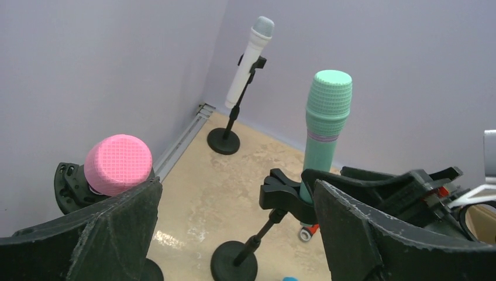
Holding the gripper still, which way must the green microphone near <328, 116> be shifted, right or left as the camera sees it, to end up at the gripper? left
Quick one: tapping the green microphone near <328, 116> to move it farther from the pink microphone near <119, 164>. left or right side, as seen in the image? left
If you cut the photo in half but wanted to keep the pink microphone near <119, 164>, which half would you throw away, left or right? right
